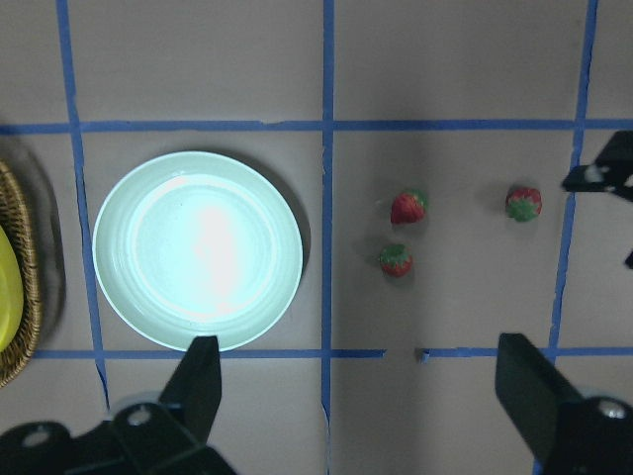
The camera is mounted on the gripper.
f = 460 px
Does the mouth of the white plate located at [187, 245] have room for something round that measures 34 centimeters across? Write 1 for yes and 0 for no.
0
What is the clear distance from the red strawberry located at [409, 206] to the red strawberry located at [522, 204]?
7 centimeters
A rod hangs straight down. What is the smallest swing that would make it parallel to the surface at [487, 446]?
90 degrees
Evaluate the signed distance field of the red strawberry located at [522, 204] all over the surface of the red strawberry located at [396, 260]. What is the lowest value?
10 centimeters
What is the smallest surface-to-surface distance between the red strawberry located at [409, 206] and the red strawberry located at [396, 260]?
2 centimeters
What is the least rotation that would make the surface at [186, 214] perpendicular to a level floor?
89 degrees
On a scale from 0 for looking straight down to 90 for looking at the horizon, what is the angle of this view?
13 degrees
